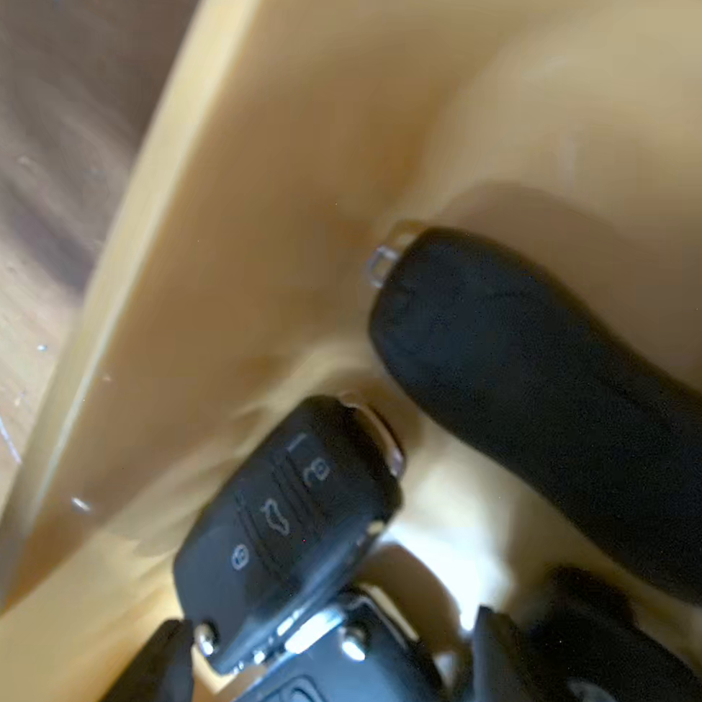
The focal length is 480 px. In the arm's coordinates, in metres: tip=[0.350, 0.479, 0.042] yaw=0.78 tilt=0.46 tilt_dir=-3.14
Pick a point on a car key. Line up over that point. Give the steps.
Car key: pixel (286, 524)
Spot straight below the gripper: (342, 606)
Gap right in the image ≈ -0.011 m
Gap up in the image ≈ 0.019 m
Image right, in the arm's axes = (cos(yaw), sin(yaw)) = (cos(0.78), sin(0.78)) = (0.711, 0.703)
Image up, in the arm's axes = (-sin(yaw), cos(yaw)) = (-0.703, 0.711)
Move = gap right × image right + gap up × image up = -0.011 × (0.711, 0.703) + 0.019 × (-0.703, 0.711) = (-0.021, 0.006) m
New position = tip + move = (0.350, 0.479) + (-0.021, 0.006) = (0.329, 0.485) m
Length of the move = √((-0.021)² + 0.006²) = 0.022 m
Lined up before moving (within 0.02 m)? 0.022 ≥ 0.02, so no
